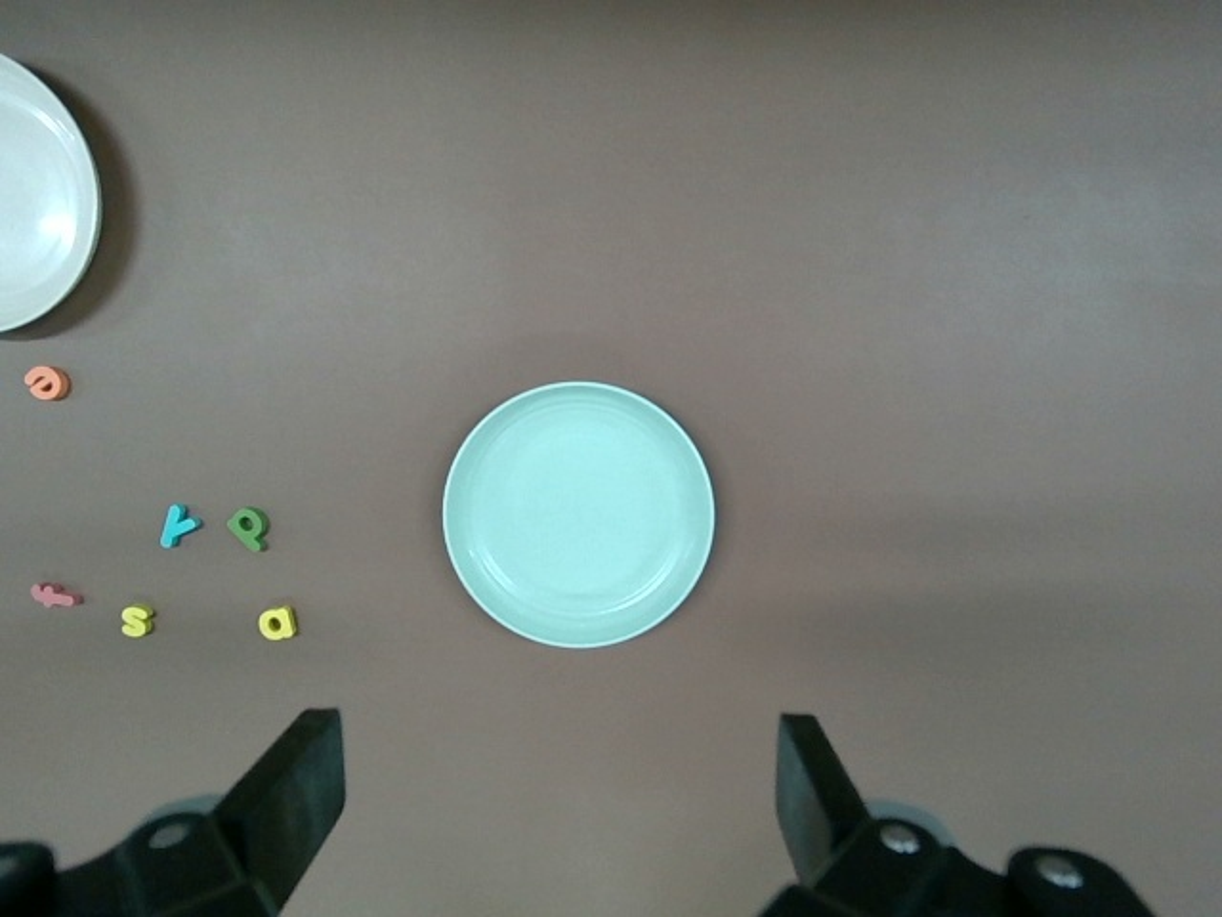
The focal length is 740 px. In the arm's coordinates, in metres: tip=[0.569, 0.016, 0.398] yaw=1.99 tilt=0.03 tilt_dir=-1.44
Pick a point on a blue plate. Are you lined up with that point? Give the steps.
Blue plate: pixel (579, 491)
Where the gripper would land: (610, 484)
Error right in the picture: about -0.024 m
Error up in the picture: about -0.006 m
Picture right, in the arm's axes = (cos(yaw), sin(yaw)) = (cos(1.99), sin(1.99)) = (-0.407, 0.913)
Picture up, in the arm's axes = (-sin(yaw), cos(yaw)) = (-0.913, -0.407)
Move = error right * picture right + error up * picture up = -0.024 * (-0.407, 0.913) + (-0.006) * (-0.913, -0.407) = (0.015, -0.019) m
Goal = tip + move = (0.569, 0.016) + (0.015, -0.019) = (0.584, -0.003) m
Length of the move = sqrt(0.015^2 + (-0.019)^2) = 0.024 m
Lined up (within 0.02 m)? 0.024 >= 0.02, so no
